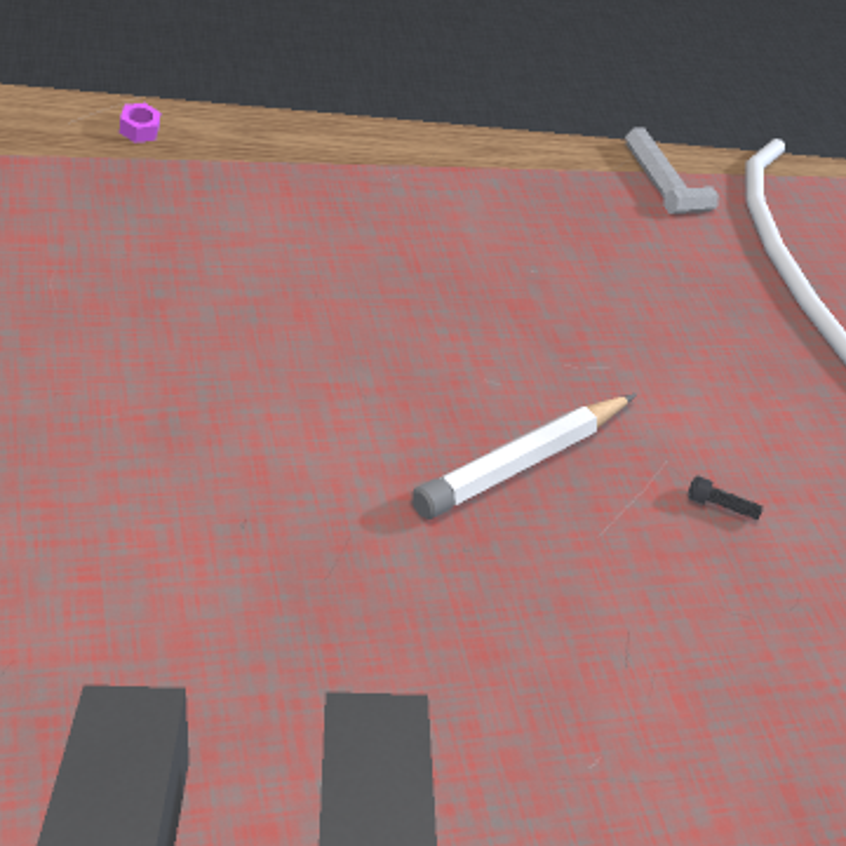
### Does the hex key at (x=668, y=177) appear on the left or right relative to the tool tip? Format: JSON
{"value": "right"}

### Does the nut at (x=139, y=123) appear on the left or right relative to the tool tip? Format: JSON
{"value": "left"}

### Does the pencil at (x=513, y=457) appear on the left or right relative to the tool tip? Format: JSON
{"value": "right"}

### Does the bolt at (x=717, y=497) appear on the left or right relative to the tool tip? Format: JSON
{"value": "right"}

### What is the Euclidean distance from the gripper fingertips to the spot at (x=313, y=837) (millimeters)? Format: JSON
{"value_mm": 151}

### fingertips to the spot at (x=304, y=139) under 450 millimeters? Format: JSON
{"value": true}

